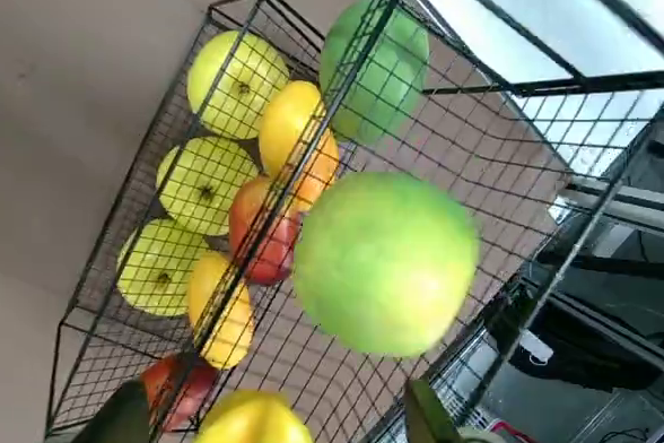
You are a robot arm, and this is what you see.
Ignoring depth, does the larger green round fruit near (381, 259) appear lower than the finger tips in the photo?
No.
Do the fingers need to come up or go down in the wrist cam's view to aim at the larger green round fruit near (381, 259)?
Up.
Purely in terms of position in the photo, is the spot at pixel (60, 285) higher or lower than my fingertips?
Higher.
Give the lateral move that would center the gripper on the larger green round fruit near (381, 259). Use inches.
1.7 inches right.
